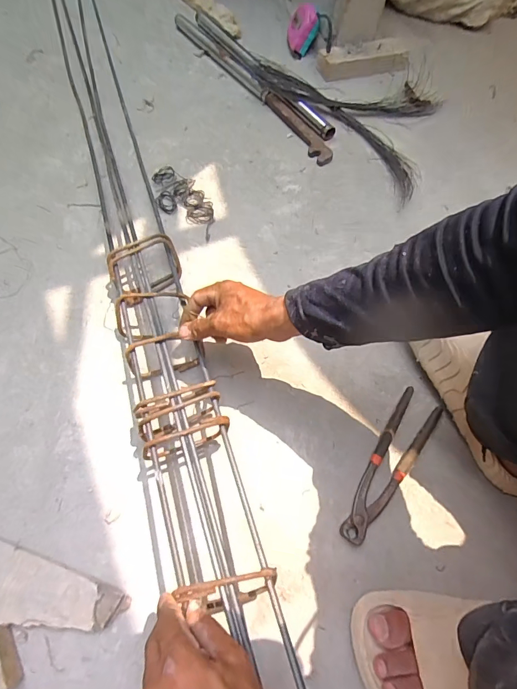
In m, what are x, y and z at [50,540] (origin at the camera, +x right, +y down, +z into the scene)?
(-0.238, 0.225, 0.456)

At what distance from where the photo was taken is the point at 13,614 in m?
0.411

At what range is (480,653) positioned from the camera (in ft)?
1.056

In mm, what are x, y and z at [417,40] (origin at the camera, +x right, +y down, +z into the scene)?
(387, -739, 965)

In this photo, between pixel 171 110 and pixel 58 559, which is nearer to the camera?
pixel 58 559

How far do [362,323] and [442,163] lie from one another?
56.3 cm

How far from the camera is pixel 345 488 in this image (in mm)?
520

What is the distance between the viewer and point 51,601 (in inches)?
16.63

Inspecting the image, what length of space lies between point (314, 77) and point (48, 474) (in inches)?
35.11

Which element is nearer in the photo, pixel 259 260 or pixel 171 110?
pixel 259 260

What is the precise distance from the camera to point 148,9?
3.199 feet

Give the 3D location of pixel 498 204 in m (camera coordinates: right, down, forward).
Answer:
(0.178, -0.104, 0.295)

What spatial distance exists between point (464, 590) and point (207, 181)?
0.720 meters

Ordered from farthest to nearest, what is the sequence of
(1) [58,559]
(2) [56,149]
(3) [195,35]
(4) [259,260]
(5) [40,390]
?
1. (3) [195,35]
2. (2) [56,149]
3. (4) [259,260]
4. (5) [40,390]
5. (1) [58,559]

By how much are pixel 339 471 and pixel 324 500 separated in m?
0.042

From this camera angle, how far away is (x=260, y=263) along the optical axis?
65.4 cm

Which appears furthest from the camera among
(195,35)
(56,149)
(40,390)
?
(195,35)

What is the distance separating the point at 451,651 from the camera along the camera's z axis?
0.398m

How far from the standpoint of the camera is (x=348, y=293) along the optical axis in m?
0.375

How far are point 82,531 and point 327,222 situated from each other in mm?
590

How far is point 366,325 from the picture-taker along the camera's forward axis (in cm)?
37.6

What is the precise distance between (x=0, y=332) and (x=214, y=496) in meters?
0.381

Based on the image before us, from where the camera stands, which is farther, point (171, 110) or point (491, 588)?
point (171, 110)
